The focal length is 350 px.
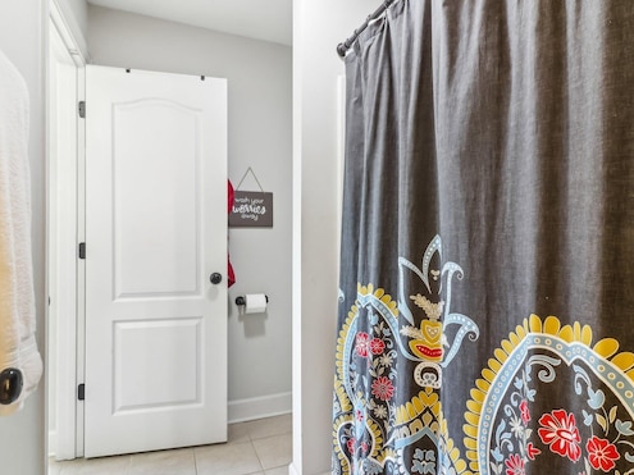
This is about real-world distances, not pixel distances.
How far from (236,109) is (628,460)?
2.51m

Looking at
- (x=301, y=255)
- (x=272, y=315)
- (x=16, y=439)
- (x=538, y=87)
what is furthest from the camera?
(x=272, y=315)

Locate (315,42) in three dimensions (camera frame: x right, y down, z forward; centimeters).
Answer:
(0, -87, 159)

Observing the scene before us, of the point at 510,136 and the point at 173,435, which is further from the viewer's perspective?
the point at 173,435

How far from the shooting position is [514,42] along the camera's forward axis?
0.84 meters

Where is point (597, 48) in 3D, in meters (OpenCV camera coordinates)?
(0.54, -0.36, 0.66)

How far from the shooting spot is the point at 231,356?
7.85 feet

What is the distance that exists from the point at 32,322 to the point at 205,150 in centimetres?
149

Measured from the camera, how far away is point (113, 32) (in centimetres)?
221

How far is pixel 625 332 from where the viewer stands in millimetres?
617

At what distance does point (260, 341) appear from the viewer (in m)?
2.47

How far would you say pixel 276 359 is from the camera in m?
2.51

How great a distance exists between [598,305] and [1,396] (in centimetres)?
108

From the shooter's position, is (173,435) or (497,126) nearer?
(497,126)

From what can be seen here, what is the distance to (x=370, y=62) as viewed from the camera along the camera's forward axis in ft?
4.50

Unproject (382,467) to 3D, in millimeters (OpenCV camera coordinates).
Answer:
(240, 848, 1242)

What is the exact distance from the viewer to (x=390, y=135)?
49.9 inches

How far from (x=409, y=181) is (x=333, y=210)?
0.56 meters

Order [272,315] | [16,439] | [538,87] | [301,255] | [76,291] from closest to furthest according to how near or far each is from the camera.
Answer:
[538,87], [16,439], [301,255], [76,291], [272,315]

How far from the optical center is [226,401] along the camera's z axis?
6.93 feet

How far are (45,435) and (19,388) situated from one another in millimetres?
769

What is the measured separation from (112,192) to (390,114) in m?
1.61
